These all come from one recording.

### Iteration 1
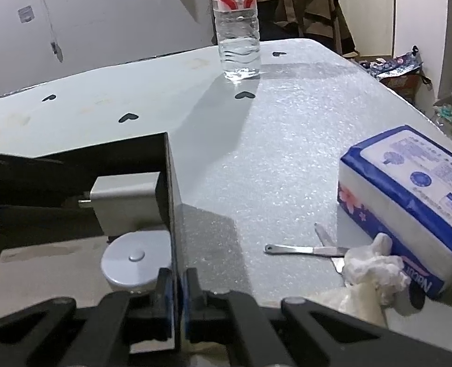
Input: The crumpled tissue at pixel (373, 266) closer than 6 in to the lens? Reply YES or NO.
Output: NO
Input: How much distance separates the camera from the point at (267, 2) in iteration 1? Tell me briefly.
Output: The point at (267, 2) in iteration 1 sits about 41.9 in away.
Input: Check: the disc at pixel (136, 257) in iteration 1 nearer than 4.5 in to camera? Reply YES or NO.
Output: NO

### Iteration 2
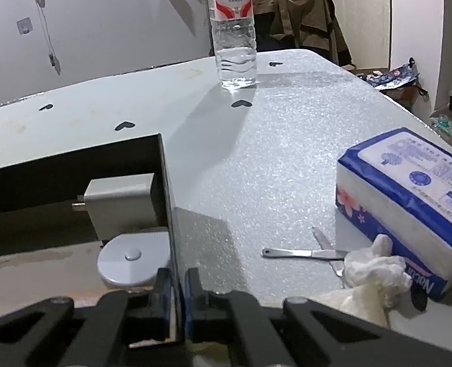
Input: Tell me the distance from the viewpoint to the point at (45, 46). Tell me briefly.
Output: Somewhere near 41.8 in.
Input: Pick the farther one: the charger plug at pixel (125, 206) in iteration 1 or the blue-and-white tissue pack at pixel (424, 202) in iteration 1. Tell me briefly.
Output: The charger plug is further.
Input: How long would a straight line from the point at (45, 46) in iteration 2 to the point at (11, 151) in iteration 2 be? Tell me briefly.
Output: About 33.8 in apart.
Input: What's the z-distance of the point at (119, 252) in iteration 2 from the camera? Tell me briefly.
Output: It's about 8.8 in away.
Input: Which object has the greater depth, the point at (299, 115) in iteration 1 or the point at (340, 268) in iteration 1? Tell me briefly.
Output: The point at (299, 115) in iteration 1 is the more distant one.
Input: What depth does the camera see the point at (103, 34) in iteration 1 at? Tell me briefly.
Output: 43.3 in from the camera.
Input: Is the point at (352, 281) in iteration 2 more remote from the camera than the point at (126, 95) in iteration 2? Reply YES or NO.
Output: NO
